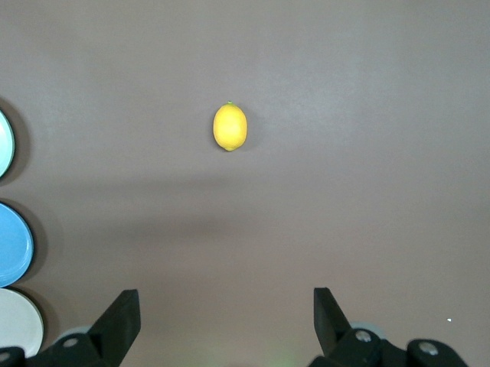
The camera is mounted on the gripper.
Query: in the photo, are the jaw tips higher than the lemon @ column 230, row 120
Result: No.
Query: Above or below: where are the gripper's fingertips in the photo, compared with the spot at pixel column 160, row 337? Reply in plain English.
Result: The gripper's fingertips appear above the spot at pixel column 160, row 337 in the photo.
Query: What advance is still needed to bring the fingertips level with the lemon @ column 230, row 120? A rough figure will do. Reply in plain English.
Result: Roughly 40 centimeters.
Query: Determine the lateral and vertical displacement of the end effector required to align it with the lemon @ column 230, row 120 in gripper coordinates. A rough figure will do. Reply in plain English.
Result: Move the gripper 1 centimeter to the left and 13 centimeters up.
